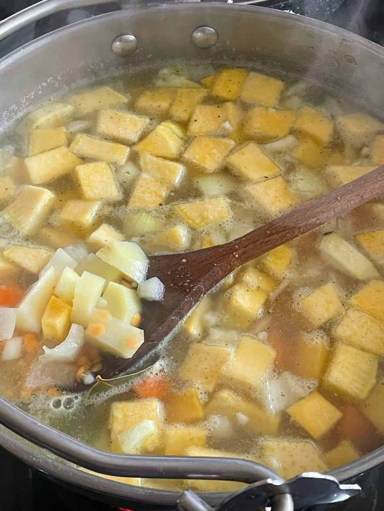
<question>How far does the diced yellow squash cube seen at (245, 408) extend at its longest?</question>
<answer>That's around 3.0 cm.</answer>
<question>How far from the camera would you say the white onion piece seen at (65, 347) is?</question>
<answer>The depth is 31.2 cm.</answer>
